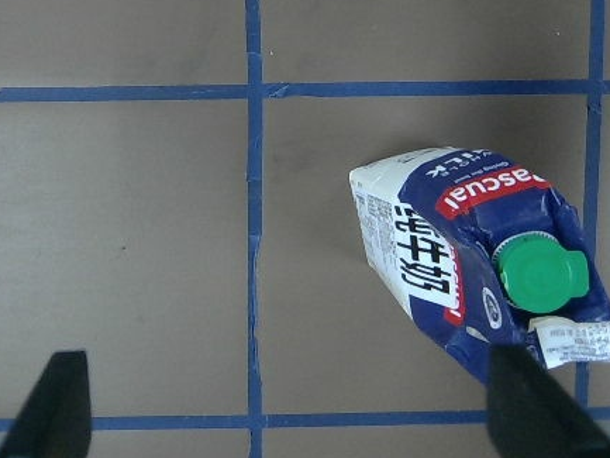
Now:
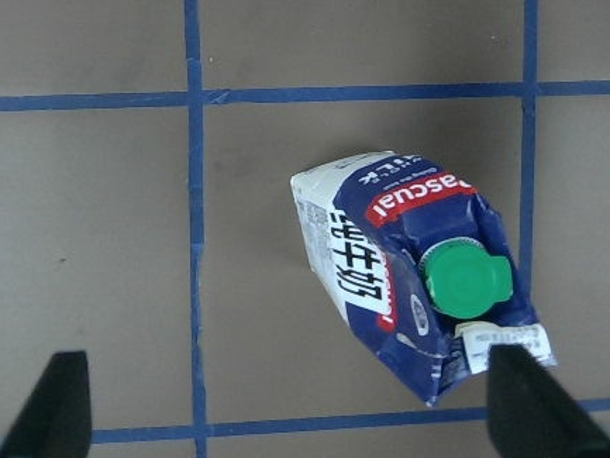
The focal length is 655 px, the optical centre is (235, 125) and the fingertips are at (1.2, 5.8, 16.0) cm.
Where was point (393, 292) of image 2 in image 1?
[462, 286]
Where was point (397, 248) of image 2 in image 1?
[471, 241]
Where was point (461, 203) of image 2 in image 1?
[535, 197]
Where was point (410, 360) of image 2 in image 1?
[481, 353]
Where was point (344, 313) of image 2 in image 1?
[407, 307]
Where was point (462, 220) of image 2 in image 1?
[537, 214]
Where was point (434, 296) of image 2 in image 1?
[508, 289]
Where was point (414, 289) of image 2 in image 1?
[487, 282]
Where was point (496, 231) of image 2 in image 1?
[572, 226]
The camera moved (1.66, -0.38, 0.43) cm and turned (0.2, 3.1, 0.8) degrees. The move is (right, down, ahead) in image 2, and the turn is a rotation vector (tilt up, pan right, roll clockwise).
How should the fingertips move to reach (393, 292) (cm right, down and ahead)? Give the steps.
Same point in image 1: (462, 286)
Lens distortion: small
Corrected for the turn = (462, 286) rotated by (-0.2, -3.1, -0.8) degrees = (425, 283)
Parallax in x = 425 - 393 = 32 px
Pixels from centre = 425 - 235 = 190 px
Depth = (focal length * move right - pixels from centre * move ahead) / parallax = (655 * 1.66 - 190 * 0.43) / 32 = (1087.3 - 81.7) / 32 = 1005.6 / 32 = 31.4 cm
Right of the camera = (x - centre x) * depth / focal length = (393 - 235) * 31.4 / 655 = 7.6 cm
Down from the camera = (y - centre y) * depth / focal length = (292 - 125) * 31.4 / 655 = 8.0 cm
Offset = (right, down, depth) - fingertips = (7.6, 8.0, 31.4) - (1.2, 5.8, 16.0) = (6.4, 2.2, 15.4) cm
Would the fingertips close on that exact spot? no
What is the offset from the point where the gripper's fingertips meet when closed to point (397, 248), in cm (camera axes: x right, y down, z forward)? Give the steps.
Same point in image 1: (471, 241)
Lens distortion: small
Corrected for the turn = (471, 241) rotated by (-0.2, -3.1, -0.8) degrees = (433, 238)
Parallax in x = 433 - 397 = 36 px
Pixels from centre = 433 - 235 = 198 px
Depth = (focal length * move right - pixels from centre * move ahead) / parallax = (655 * 1.66 - 198 * 0.43) / 36 = (1087.3 - 85.14) / 36 = 1002.16 / 36 = 27.8 cm
Right of the camera = (x - centre x) * depth / focal length = (397 - 235) * 27.8 / 655 = 6.9 cm
Down from the camera = (y - centre y) * depth / focal length = (248 - 125) * 27.8 / 655 = 5.2 cm
Offset = (right, down, depth) - fingertips = (6.9, 5.2, 27.8) - (1.2, 5.8, 16.0) = (5.7, -0.6, 11.8) cm
Would the fingertips close on that exact spot? no
